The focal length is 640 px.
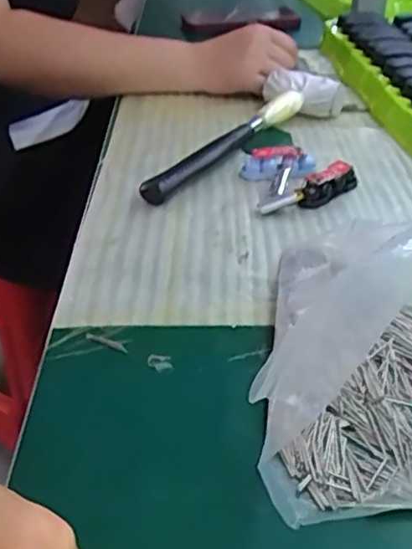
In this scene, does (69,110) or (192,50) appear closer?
(192,50)

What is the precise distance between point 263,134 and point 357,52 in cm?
20.3

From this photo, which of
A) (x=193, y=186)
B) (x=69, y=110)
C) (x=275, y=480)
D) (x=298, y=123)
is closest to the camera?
(x=275, y=480)

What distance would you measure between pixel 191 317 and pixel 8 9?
18.81 inches

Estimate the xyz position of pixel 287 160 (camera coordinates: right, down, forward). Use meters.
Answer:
(0.068, -0.095, 0.526)

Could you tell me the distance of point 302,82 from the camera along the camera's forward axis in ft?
2.036

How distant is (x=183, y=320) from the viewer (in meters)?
0.383

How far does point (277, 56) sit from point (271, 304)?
1.239ft

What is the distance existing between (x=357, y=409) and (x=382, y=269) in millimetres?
89

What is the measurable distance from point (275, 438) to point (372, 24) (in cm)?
62.3

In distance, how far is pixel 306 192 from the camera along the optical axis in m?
0.480

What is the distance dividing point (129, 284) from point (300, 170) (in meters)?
0.196

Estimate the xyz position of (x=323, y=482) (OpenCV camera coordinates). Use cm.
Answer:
(5.2, 9.1, 28.3)

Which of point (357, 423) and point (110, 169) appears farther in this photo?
point (110, 169)

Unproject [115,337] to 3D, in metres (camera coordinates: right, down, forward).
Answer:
(-0.052, 0.036, 0.367)

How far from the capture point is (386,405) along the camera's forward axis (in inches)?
12.47

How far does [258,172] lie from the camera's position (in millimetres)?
523

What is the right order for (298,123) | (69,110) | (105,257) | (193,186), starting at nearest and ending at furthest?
(105,257) < (193,186) < (298,123) < (69,110)

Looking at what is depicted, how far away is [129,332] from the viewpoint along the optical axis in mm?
370

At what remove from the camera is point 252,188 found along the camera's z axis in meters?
0.513

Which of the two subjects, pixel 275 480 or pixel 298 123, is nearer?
pixel 275 480

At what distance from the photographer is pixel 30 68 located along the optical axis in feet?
2.242

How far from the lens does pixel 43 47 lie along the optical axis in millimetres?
685
